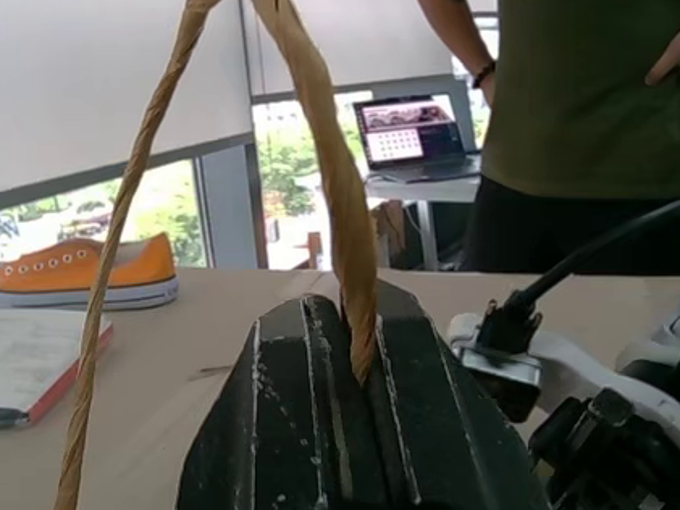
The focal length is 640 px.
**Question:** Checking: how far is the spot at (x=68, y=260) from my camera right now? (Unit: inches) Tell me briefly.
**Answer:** I'd say 28.4 in.

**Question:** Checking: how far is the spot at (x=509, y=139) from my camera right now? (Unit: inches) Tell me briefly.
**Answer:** I'd say 41.2 in.

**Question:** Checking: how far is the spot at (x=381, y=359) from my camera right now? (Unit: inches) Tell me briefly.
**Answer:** I'd say 2.7 in.

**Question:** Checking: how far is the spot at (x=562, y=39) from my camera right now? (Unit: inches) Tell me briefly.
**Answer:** I'd say 38.4 in.

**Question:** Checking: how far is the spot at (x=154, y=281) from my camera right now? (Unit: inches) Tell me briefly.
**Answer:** I'd say 27.3 in.

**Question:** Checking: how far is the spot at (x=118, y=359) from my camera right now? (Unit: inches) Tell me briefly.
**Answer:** I'd say 22.7 in.

